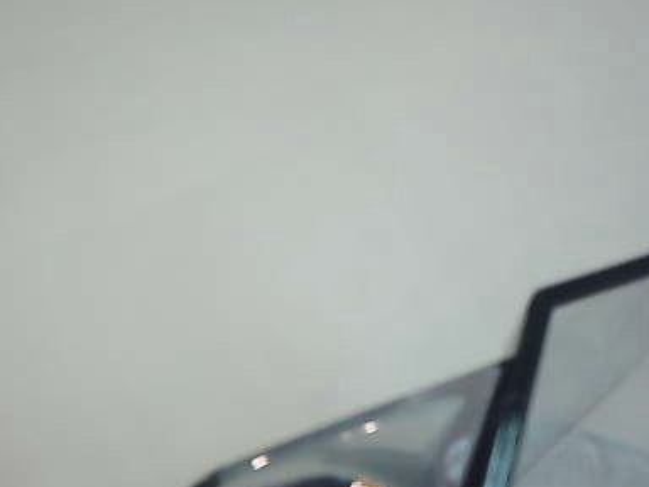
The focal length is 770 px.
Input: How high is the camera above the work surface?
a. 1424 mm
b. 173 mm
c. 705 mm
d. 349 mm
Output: b.
